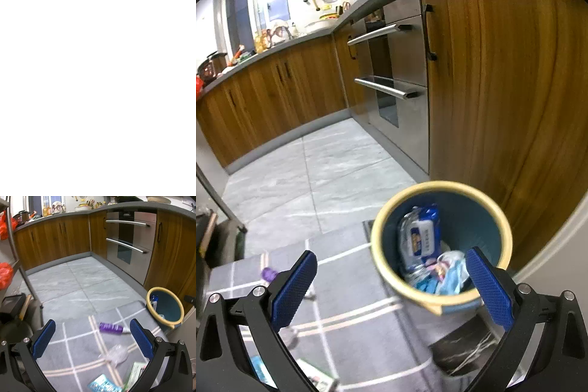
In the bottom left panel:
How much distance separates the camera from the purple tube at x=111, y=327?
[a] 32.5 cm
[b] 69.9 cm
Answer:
a
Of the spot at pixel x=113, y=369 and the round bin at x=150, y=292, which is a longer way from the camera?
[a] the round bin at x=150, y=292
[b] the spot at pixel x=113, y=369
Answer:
a
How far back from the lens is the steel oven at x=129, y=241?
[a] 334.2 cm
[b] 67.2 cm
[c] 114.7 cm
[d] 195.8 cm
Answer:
b
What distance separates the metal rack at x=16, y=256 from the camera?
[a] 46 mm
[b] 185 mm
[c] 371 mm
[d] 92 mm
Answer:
c
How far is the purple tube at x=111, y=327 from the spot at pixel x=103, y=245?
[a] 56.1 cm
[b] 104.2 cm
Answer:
b
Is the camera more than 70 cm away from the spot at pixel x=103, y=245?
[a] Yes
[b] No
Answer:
a
